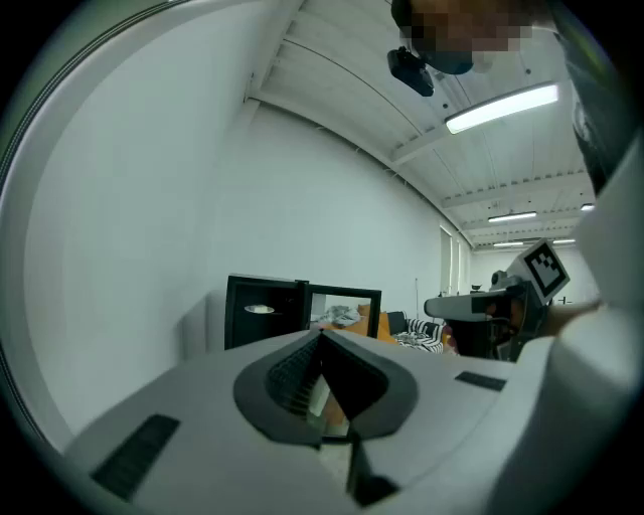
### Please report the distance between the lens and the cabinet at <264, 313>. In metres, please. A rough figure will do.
0.74

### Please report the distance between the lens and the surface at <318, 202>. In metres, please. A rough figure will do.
1.41

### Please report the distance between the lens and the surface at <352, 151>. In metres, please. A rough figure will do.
1.67

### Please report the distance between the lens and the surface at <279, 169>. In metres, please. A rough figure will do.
1.22

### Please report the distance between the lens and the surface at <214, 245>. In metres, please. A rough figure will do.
0.96

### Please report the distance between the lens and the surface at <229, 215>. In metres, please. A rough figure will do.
1.02

